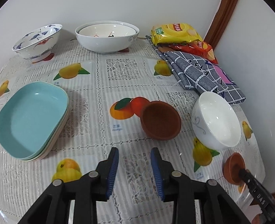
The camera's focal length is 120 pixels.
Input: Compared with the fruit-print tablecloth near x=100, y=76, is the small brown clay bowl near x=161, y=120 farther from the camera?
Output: No
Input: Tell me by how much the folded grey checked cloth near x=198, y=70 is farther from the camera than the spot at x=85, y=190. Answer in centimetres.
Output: Estimated 20.3 cm.
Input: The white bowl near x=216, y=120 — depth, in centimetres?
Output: 24.3 cm.
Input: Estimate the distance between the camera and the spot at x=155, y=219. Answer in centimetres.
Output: 12.8 cm from the camera.
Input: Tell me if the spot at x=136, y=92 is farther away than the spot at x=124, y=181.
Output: Yes
